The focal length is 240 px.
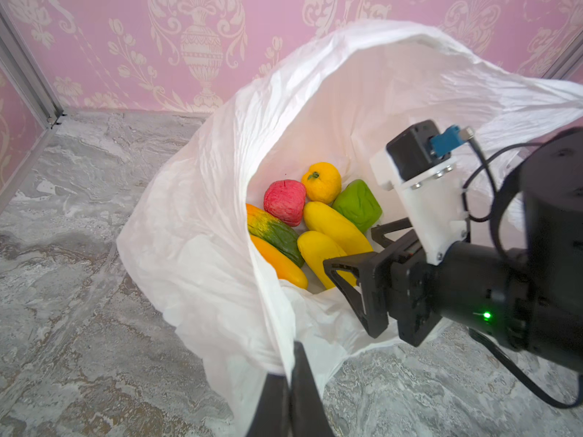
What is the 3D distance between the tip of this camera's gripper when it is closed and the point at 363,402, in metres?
0.25

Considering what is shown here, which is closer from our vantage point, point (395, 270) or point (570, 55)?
point (395, 270)

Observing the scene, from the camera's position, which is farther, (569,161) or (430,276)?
(430,276)

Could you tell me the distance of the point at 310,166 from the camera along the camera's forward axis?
395mm

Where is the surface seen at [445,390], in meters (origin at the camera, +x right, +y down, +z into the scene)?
(0.186, 0.194, 0.300)

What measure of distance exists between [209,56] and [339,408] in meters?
0.60

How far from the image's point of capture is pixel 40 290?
0.981 ft

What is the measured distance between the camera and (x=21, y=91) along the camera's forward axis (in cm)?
46.1

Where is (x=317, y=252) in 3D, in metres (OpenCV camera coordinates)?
(0.033, 0.040, 0.319)

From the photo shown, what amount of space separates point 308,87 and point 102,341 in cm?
33.0

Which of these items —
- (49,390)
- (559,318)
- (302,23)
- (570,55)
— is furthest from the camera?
(570,55)

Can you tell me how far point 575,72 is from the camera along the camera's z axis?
24.03 inches

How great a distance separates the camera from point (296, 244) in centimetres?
34.8

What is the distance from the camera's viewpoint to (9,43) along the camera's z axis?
1.365ft

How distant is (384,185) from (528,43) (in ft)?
2.39

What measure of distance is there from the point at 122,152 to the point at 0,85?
0.746ft

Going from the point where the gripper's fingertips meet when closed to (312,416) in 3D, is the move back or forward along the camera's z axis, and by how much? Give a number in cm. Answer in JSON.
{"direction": "back", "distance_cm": 3.3}

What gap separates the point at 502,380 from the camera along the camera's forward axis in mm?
316

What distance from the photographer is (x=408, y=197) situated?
6.97 inches

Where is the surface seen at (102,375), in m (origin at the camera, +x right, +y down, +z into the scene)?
(-0.200, 0.155, 0.261)

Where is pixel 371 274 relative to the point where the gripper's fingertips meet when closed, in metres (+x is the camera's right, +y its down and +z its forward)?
(0.060, -0.011, 0.086)

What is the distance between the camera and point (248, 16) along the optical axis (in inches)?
18.01

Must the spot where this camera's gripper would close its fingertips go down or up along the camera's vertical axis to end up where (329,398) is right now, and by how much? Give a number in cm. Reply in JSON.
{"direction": "down", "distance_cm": 13.9}

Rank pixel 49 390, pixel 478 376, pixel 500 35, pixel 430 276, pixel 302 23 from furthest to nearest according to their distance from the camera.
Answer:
pixel 500 35
pixel 302 23
pixel 478 376
pixel 49 390
pixel 430 276

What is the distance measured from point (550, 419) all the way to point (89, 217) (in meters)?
0.66

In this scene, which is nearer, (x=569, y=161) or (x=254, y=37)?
(x=569, y=161)

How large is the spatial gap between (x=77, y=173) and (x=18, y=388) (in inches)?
11.54
